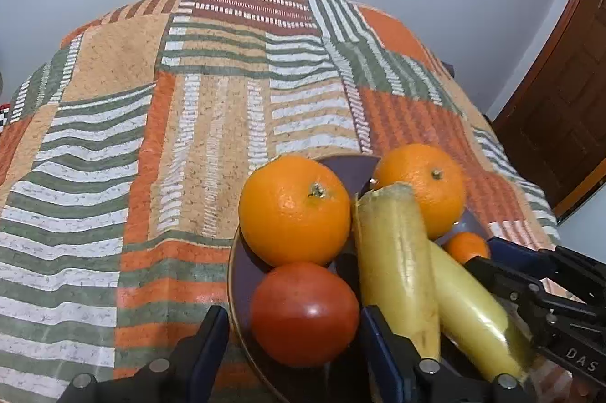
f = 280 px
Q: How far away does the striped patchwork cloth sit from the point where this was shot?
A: Somewhere near 5.9 in.
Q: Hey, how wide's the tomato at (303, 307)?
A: 1.9 in or so.
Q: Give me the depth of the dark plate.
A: Estimated at 4.9 in.
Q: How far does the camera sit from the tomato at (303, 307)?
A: I'd say 4.3 in.
